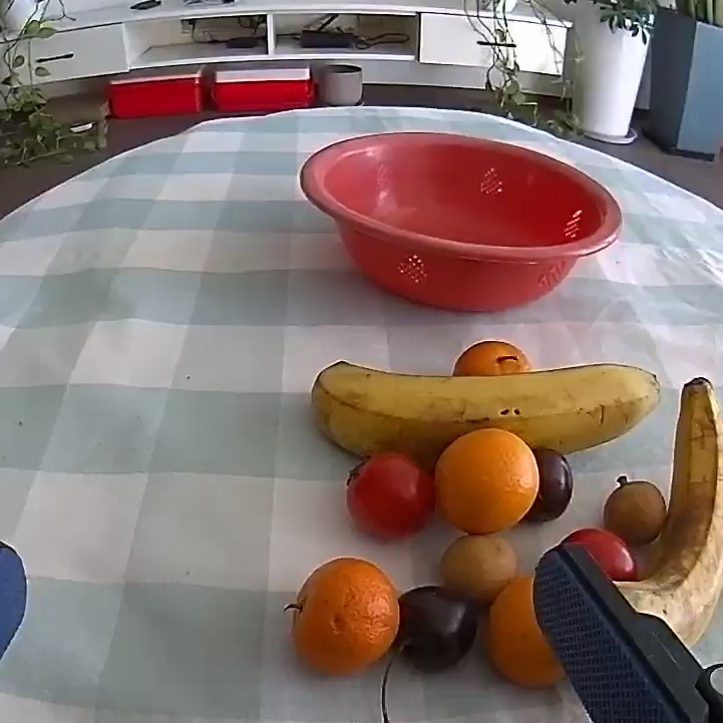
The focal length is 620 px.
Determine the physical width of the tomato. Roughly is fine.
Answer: 33 mm wide.
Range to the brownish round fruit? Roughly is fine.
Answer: 208 mm.
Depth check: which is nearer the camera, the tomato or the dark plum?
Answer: The dark plum is closer.
